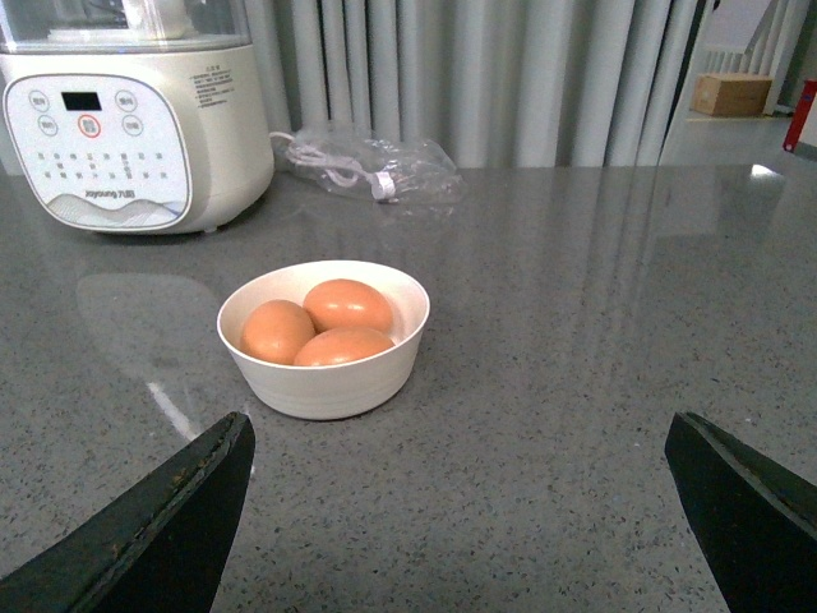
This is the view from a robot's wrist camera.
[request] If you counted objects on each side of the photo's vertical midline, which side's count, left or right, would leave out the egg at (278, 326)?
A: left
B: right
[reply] B
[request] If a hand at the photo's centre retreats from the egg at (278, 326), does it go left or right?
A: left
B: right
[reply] B
